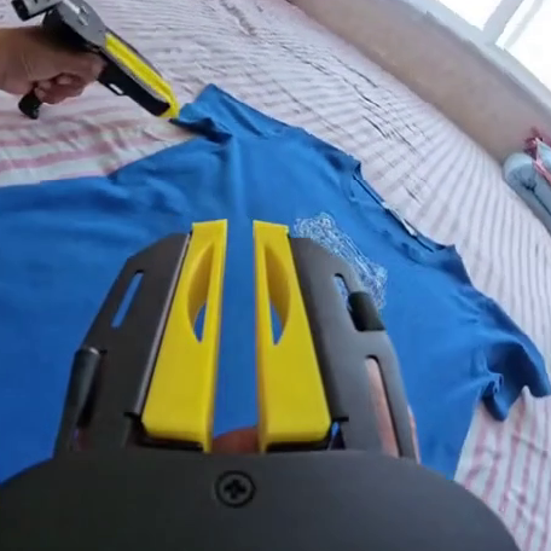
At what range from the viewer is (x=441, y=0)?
6.754 ft

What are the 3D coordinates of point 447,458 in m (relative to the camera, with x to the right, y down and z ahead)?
(0.245, 0.261, 0.417)

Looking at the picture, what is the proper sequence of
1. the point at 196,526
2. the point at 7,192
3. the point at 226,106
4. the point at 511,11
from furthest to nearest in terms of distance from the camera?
the point at 511,11
the point at 226,106
the point at 7,192
the point at 196,526

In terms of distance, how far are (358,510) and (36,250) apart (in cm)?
39.5

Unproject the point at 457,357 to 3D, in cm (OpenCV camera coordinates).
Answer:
(32.6, 15.2, 56.3)

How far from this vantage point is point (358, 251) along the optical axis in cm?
60.6

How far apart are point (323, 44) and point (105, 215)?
1990 millimetres

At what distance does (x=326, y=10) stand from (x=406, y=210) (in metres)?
2.49

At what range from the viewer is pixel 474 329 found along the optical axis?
2.120 feet

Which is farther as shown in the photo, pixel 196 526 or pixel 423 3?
pixel 423 3

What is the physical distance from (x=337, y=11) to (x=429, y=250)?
2580mm

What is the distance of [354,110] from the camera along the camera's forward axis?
117.0 centimetres

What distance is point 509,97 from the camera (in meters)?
1.96

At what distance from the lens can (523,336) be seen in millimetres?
698

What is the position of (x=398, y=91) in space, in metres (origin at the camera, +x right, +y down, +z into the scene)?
(0.790, -1.105, 1.838)

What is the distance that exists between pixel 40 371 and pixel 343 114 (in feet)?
3.75

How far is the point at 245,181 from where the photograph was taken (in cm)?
57.5

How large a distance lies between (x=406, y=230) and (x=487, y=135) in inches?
85.25

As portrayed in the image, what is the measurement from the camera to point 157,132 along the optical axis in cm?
56.6

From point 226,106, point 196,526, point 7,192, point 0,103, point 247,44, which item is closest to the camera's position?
point 196,526

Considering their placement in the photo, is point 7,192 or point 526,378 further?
point 526,378

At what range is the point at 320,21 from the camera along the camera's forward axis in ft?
7.76

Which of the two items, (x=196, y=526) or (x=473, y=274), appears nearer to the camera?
(x=196, y=526)
